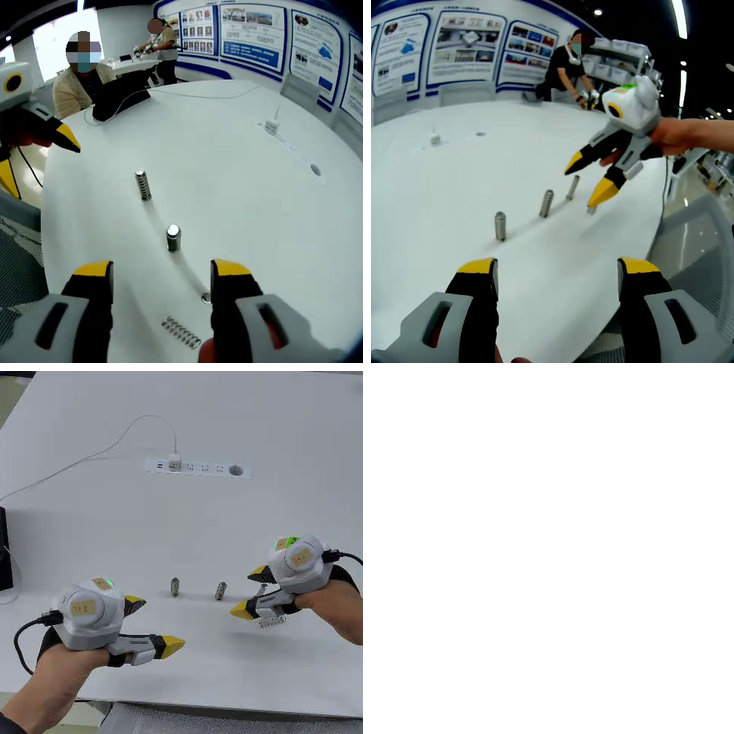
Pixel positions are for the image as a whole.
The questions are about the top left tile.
### please estimate depth for the point at (61, 277)
Roughly 14 centimeters.

### I'd like to know which is nearer the camera: the point at (255, 152) or the point at (227, 213).
The point at (227, 213).

### Could you tell me how far apart the point at (204, 229) and the point at (140, 264) really are?
Roughly 10 centimeters.

### How long would a straight line from the point at (255, 152) to the point at (66, 153) be?
Roughly 46 centimeters.

### From this vantage point, how far off is the point at (66, 153)?
Roughly 33 centimeters.

### How far does the point at (140, 264) lie from the point of view of this shot?
Roughly 17 centimeters.

